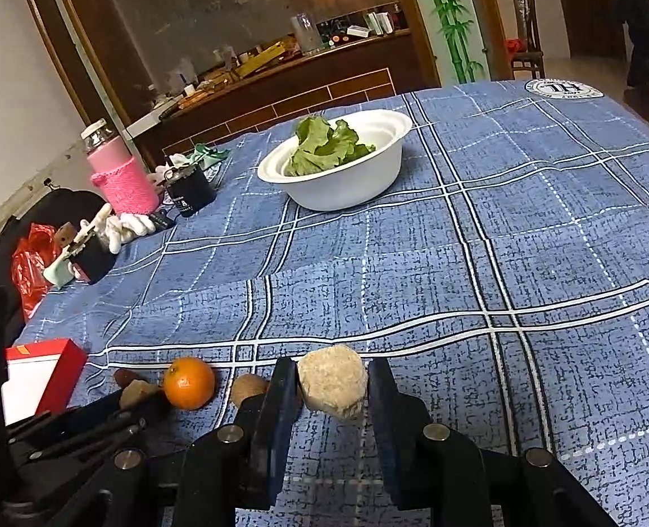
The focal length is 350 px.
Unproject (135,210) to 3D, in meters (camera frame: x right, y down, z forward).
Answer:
(-0.303, -0.087, 0.491)

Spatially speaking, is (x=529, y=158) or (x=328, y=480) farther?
(x=529, y=158)

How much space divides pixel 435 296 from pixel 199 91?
131.0 cm

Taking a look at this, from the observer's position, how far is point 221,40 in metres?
1.128

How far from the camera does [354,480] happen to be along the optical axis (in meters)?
0.132

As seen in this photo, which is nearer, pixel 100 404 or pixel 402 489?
pixel 402 489

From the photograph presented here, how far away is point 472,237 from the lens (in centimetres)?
22.5

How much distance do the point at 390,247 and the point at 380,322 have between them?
0.232 ft

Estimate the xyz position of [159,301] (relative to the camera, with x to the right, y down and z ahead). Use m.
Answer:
(-0.154, 0.034, 0.295)

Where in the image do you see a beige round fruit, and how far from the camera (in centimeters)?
(333, 388), 11.1 centimeters

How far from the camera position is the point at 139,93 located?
1.291 metres

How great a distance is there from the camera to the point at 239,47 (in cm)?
113.4

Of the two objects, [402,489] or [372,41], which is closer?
[402,489]

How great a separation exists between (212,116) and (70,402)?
1.143 m

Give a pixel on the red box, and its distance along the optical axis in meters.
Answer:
(59, 370), 0.243 meters

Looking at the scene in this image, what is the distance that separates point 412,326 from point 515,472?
0.421 ft

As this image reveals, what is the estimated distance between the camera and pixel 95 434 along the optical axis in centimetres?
12.8

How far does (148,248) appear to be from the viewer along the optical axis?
395 mm

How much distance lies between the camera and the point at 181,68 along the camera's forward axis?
1235 mm
